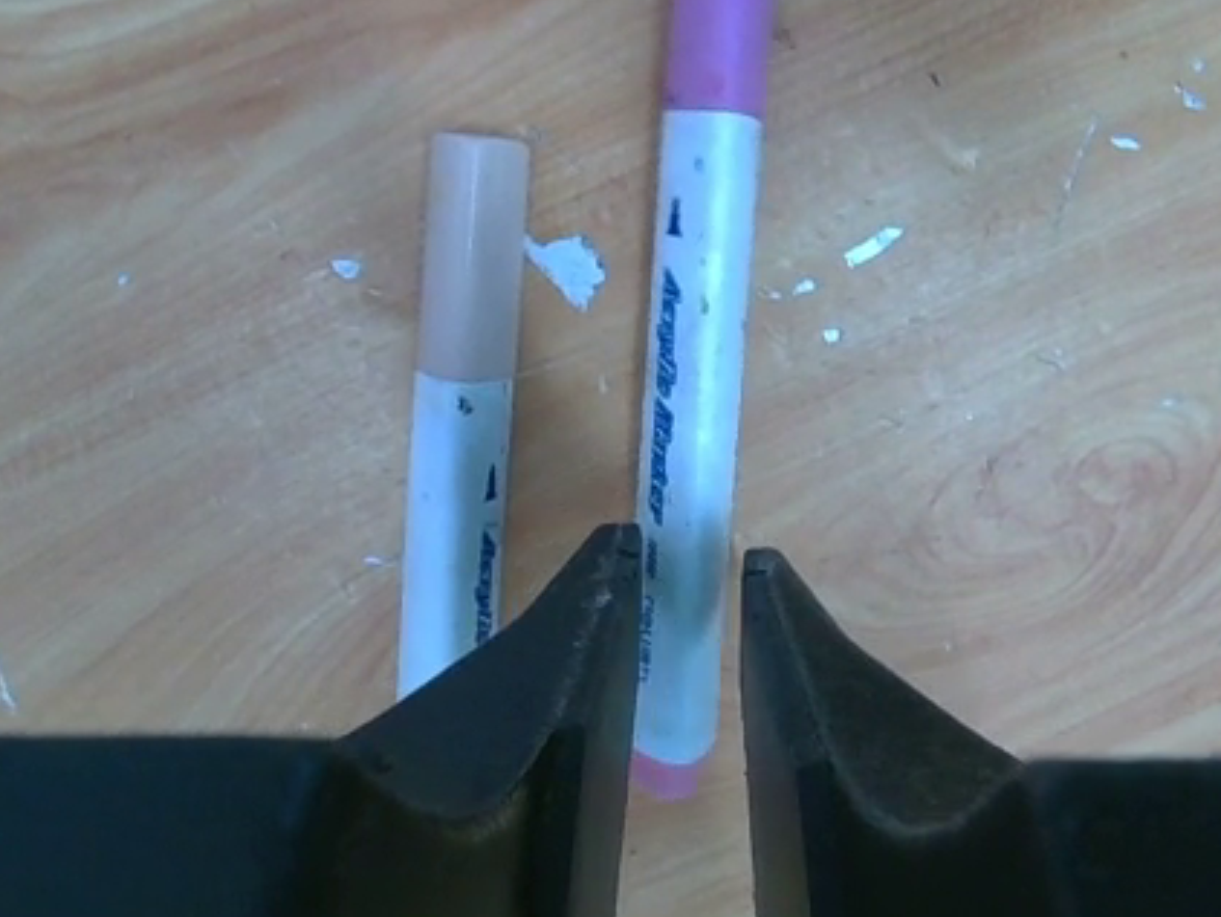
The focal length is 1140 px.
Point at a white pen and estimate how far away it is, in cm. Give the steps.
Position in the image: (452, 498)
Opposite edges: (415, 414), (511, 420)
Size in pixels = sqrt((511 - 415)^2 + (420 - 414)^2) = 96 px
Real size: about 1.2 cm
Distance = focal length * real size / size in pixels = 1140 * 1.2 / 96 = 14.2 cm
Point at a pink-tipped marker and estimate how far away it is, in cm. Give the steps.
Position in the image: (721, 4)
Opposite edges: (649, 321), (741, 328)
Size in pixels = sqrt((741 - 649)^2 + (328 - 321)^2) = 92 px
Real size: about 1.2 cm
Distance = focal length * real size / size in pixels = 1140 * 1.2 / 92 = 14.9 cm
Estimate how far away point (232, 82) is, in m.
0.14
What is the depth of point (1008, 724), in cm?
17.1
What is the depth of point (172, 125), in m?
0.14
